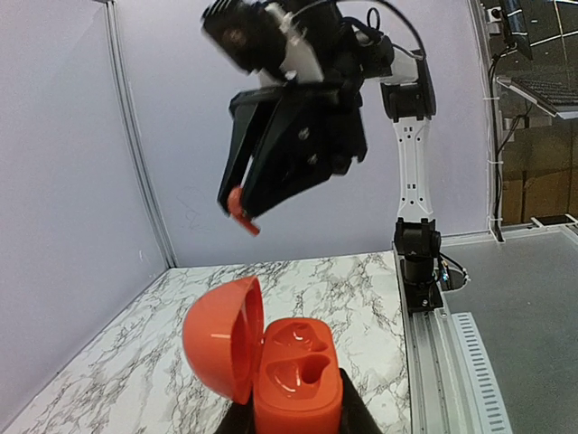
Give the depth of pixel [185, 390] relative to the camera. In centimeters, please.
Maybe 43.6cm.
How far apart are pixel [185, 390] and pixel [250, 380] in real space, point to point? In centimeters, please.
approx 46.9cm
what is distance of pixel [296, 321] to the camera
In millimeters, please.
Around 94mm.
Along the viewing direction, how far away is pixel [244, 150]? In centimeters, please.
It's about 19.1cm away.
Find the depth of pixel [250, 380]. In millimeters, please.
Roughly 71mm from the viewpoint.
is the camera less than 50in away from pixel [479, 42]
Yes
